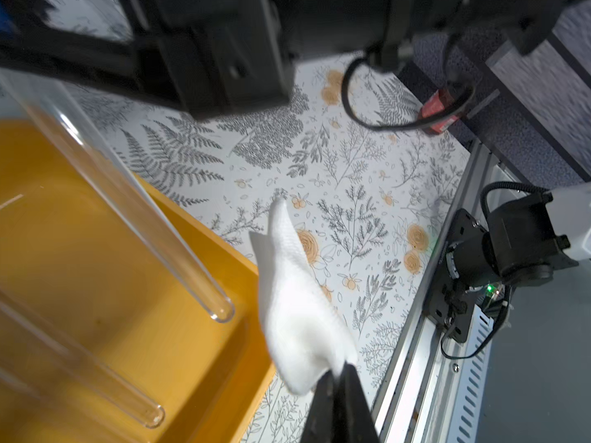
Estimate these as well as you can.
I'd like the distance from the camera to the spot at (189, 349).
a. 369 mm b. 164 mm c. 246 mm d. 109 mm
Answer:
c.
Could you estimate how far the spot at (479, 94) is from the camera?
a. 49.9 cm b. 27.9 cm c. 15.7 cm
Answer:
a.
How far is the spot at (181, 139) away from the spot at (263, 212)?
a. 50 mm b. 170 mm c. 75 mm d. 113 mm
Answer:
d.
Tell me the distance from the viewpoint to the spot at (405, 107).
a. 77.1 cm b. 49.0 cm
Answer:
b.
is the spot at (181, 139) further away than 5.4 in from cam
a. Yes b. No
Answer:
a.
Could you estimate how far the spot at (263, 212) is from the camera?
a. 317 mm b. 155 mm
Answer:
a.
